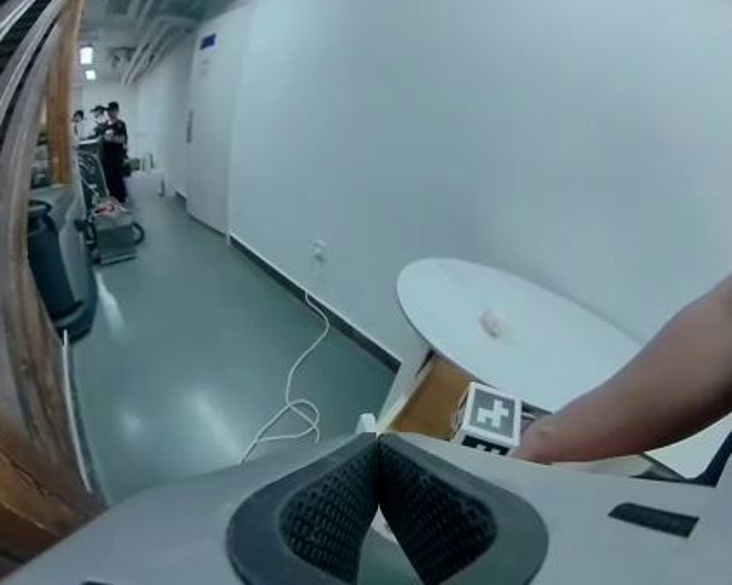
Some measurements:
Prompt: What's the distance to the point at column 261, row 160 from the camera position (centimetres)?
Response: 162.8 centimetres

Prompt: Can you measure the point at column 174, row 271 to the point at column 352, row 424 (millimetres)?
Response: 1659 millimetres

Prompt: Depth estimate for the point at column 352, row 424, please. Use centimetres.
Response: 102.0 centimetres

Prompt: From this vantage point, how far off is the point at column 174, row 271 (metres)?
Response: 1.680 metres

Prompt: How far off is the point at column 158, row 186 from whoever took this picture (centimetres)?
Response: 347.9 centimetres

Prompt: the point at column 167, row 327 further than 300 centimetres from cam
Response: No

